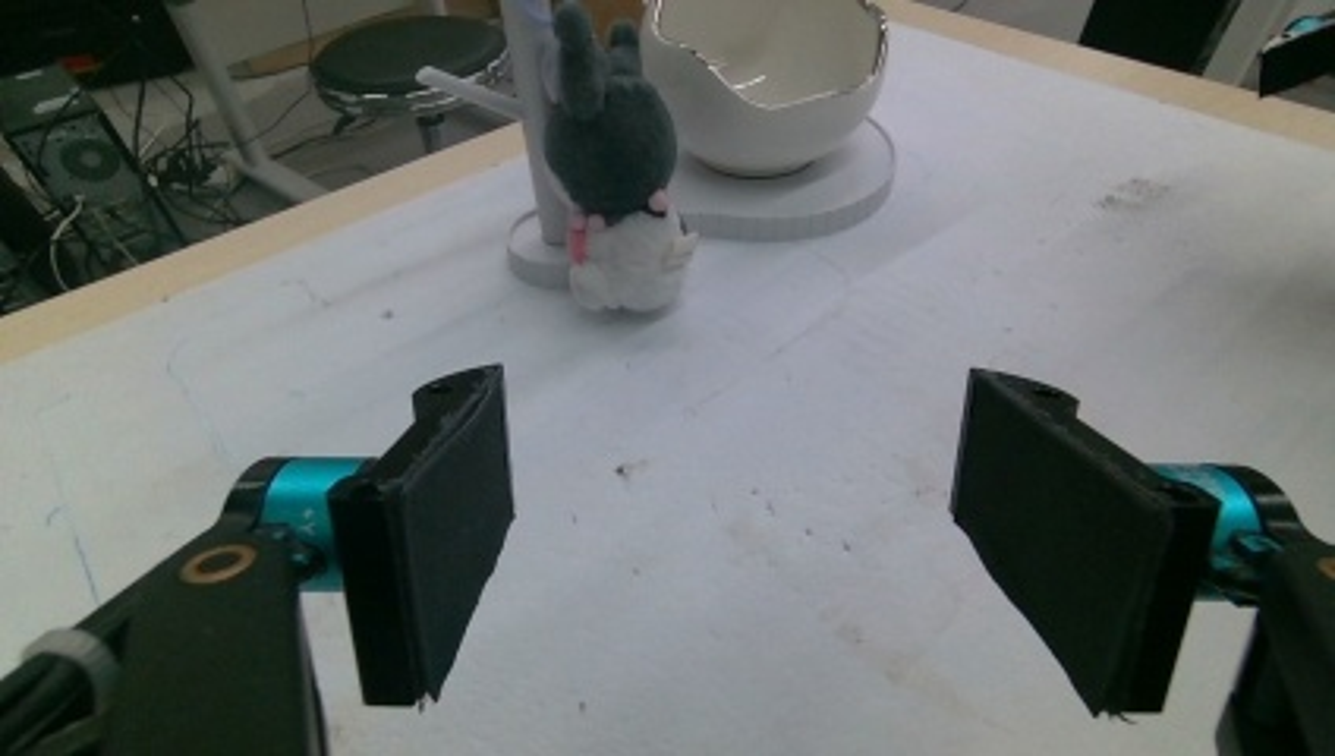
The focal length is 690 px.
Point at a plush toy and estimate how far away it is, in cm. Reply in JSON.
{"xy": [609, 146], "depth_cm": 27.7}
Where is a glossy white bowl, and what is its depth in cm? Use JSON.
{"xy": [763, 67], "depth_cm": 41.9}
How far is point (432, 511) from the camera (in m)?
0.076
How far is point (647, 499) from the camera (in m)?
0.257
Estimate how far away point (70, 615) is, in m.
0.230
